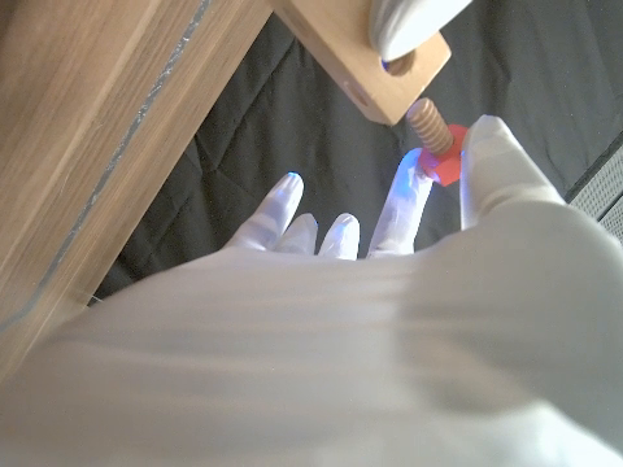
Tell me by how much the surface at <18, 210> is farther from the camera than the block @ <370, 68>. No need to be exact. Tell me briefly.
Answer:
It's 15 cm farther away.
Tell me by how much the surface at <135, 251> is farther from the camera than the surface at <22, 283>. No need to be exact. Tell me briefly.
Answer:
It's 31 cm farther away.
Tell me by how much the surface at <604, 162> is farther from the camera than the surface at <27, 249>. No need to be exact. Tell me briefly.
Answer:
It's 40 cm farther away.
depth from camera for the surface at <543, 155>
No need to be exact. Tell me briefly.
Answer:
67 cm, roughly.
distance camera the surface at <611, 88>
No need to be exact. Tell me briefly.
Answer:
Estimated at 64 cm.
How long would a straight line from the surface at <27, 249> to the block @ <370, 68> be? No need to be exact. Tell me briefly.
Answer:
~35 cm
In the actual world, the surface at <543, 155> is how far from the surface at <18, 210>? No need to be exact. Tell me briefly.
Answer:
approx 93 cm
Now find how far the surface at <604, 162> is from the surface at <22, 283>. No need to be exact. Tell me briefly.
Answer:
Straight line: 117 cm.
